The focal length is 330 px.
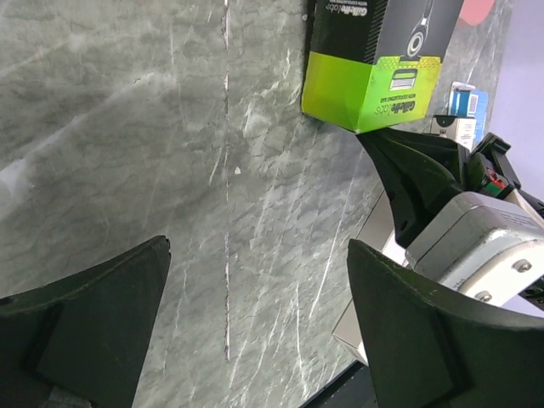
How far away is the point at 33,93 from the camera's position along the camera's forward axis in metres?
0.14

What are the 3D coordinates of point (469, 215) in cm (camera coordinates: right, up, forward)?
(8.1, -0.4, 13.4)

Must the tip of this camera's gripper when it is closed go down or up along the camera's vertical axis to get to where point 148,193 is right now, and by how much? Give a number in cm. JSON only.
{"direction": "up", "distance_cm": 2.5}

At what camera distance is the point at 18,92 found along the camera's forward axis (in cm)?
13.6

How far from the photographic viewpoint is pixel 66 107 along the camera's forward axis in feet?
0.49

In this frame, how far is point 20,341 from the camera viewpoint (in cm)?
6.1

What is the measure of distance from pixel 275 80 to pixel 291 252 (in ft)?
0.45

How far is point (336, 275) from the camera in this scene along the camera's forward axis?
0.34 m

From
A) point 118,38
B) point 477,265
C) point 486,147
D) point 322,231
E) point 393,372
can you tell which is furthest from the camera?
point 322,231

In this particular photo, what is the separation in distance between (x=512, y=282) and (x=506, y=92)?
651mm

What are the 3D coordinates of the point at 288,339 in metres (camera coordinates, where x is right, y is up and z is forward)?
(0.016, -0.123, 0.305)

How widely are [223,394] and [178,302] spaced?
10.3cm

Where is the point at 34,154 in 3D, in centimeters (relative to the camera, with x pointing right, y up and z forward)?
(-10.3, 2.3, 14.4)

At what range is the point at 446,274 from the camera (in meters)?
0.13

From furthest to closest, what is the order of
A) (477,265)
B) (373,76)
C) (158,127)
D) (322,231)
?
1. (322,231)
2. (373,76)
3. (158,127)
4. (477,265)

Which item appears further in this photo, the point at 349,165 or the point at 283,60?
the point at 349,165

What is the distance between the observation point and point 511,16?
1.859 feet

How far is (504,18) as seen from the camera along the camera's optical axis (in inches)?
21.33

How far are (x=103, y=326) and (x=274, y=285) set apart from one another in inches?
7.58

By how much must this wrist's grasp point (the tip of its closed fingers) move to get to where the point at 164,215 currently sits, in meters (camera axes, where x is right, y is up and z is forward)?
(-0.056, 0.012, 0.044)

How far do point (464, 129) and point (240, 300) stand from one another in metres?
0.35

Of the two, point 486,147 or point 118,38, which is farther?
point 486,147

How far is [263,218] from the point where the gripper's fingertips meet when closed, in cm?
10.1

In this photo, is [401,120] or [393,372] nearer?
[393,372]

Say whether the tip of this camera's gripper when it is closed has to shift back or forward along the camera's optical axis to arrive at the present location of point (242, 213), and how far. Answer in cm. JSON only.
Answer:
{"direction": "forward", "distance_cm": 8.5}

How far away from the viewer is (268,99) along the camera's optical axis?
0.23m

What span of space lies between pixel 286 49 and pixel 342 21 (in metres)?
0.04
